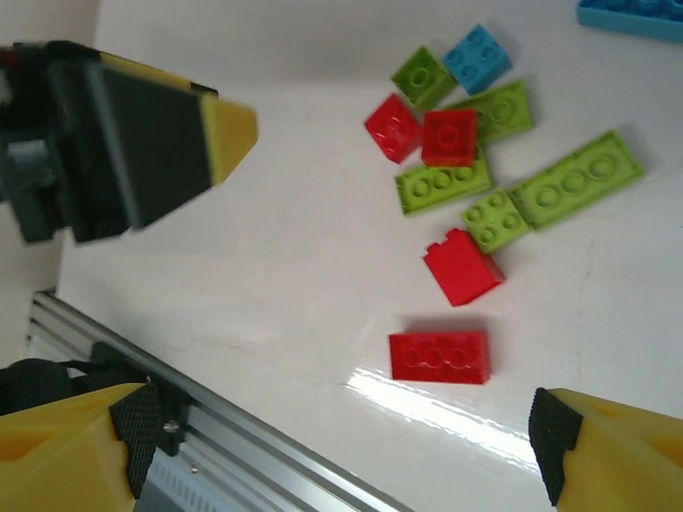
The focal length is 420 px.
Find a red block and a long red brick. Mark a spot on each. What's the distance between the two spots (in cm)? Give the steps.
Red block: at (464, 268), depth: about 25.8 cm
Long red brick: at (441, 355), depth: about 27.5 cm
Gap across the image: about 5.9 cm
Depth gap = 27.5 - 25.8 = 1.7 cm
Total distance = sqrt(gap across the image^2 + depth gap^2) = sqrt(5.9^2 + 1.7^2) = 6.1 cm
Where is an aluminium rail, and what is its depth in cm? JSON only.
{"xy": [247, 448], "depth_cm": 39.7}
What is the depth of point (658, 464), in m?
0.061
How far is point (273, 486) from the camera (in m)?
0.376
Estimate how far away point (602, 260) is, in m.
0.244
